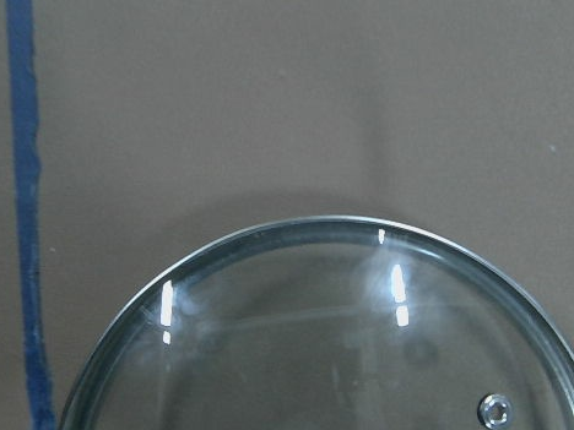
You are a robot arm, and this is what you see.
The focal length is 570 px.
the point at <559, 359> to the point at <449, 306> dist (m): 0.042
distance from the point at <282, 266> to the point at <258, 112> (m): 0.055
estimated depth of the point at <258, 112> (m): 0.204
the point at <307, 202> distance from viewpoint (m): 0.202
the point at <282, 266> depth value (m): 0.199
